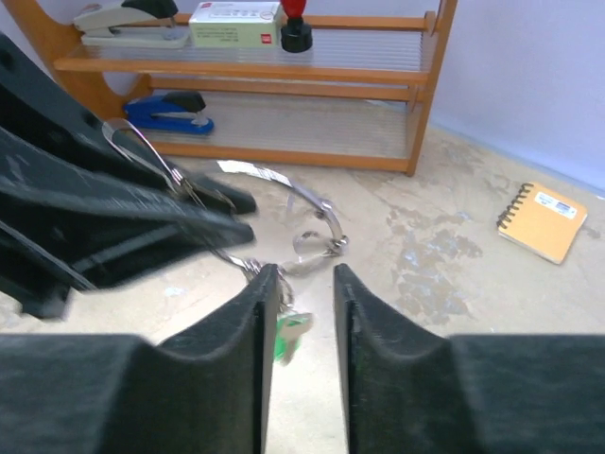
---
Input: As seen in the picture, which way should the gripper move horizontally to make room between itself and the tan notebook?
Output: left
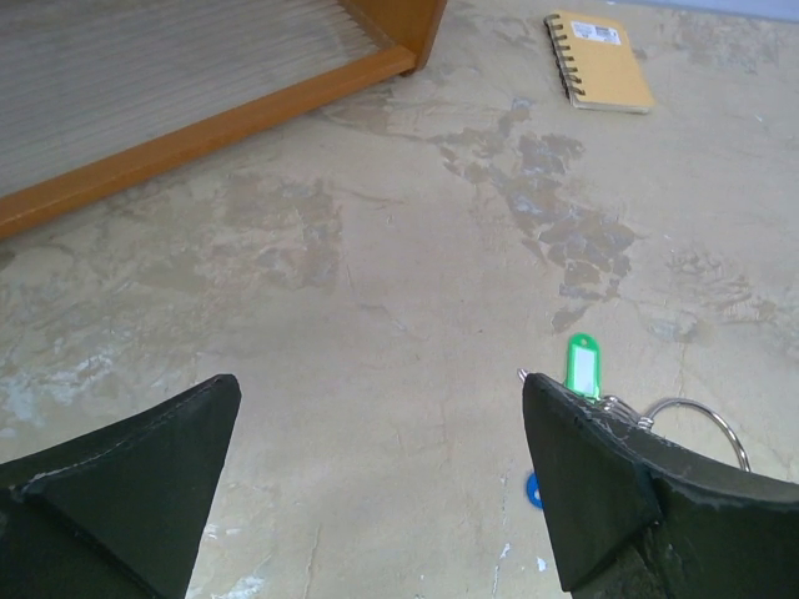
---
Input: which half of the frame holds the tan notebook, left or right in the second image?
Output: right
